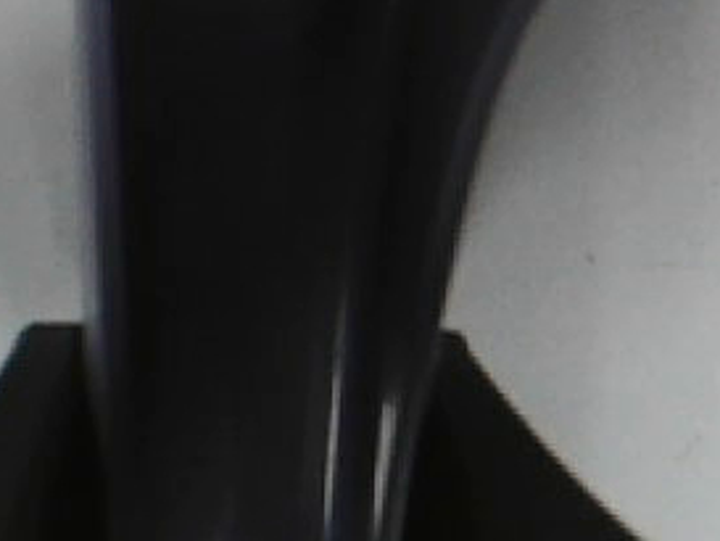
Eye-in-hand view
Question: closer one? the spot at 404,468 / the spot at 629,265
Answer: Between the spot at 404,468 and the spot at 629,265, the one more in the foreground is the spot at 404,468.

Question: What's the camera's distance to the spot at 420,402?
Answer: From the lens, the spot at 420,402 is about 0.10 m away.

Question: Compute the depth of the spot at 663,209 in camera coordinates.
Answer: The depth of the spot at 663,209 is 0.14 m.

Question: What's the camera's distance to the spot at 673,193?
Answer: From where the picture was taken, the spot at 673,193 is about 0.14 m away.

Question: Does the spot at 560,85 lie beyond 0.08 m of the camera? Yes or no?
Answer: Yes.

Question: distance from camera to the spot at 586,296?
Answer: The spot at 586,296 sits 0.14 m from the camera.

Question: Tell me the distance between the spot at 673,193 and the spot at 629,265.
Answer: The distance from the spot at 673,193 to the spot at 629,265 is 0.01 m.

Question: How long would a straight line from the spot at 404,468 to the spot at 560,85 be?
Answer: The spot at 404,468 and the spot at 560,85 are 0.04 m apart.

